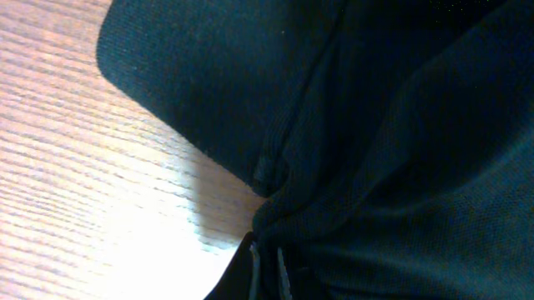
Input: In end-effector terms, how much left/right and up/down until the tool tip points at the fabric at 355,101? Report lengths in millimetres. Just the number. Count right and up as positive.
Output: [29, 47]
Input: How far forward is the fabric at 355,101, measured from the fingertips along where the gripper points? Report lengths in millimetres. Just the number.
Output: 17
